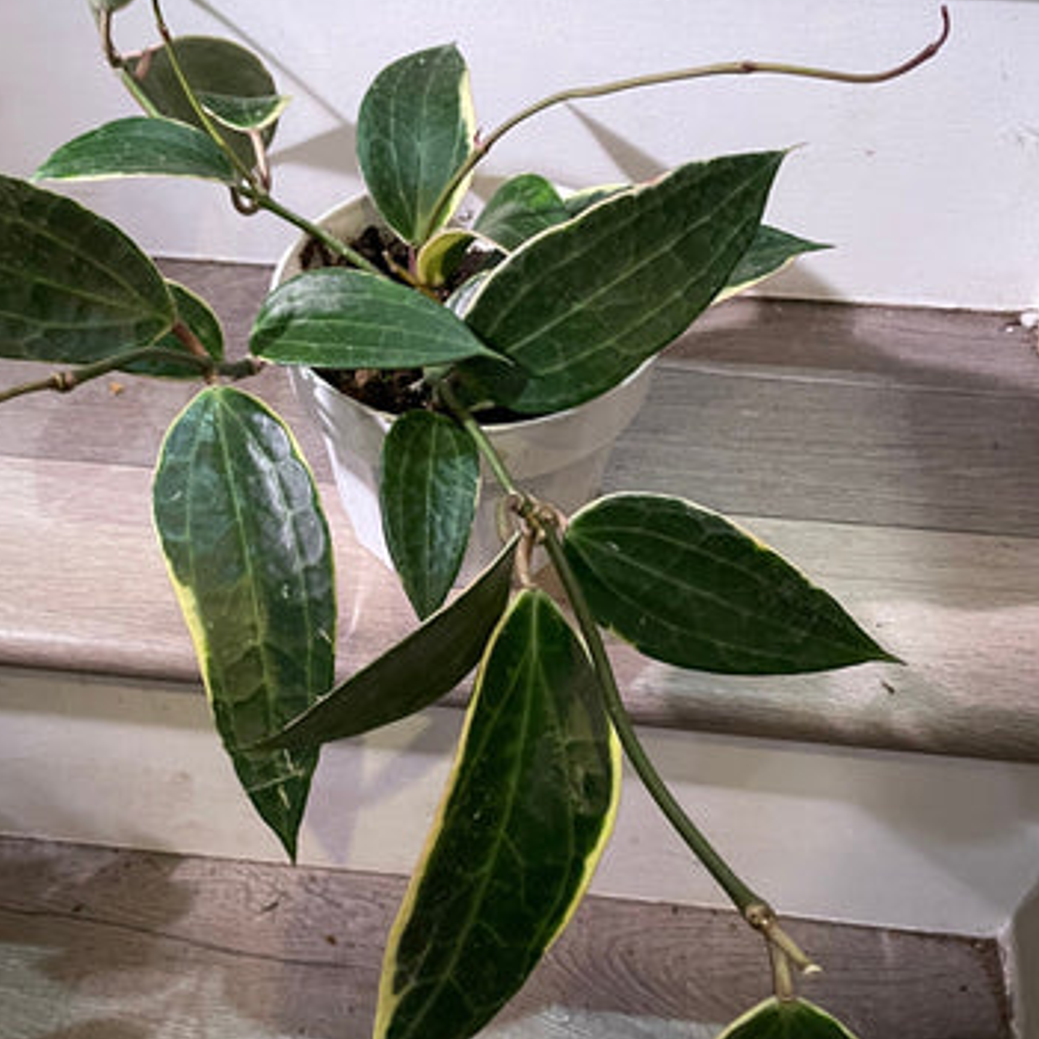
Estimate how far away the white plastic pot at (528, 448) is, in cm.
63.6
